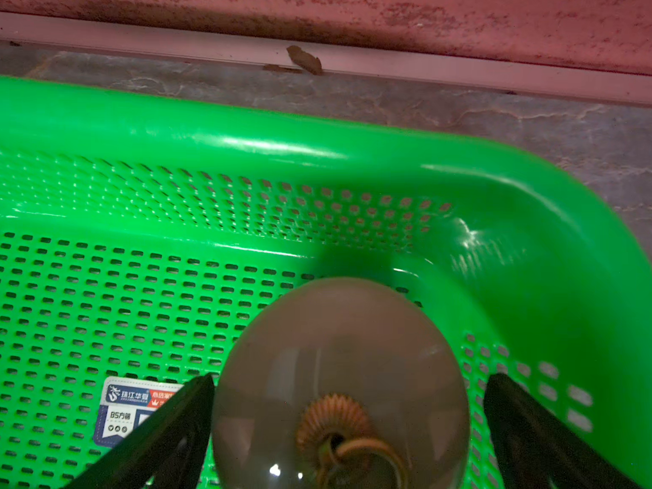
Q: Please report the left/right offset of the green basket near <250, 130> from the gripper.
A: Left by 3.0 centimeters
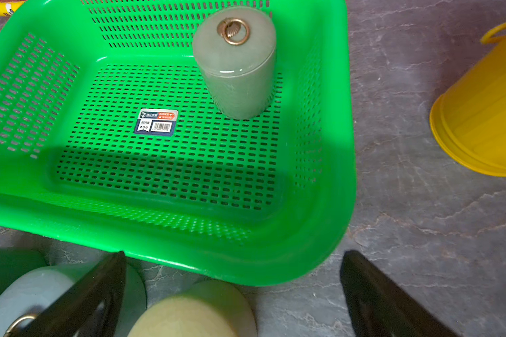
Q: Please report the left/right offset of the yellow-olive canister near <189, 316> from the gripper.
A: Left by 2.4 centimeters
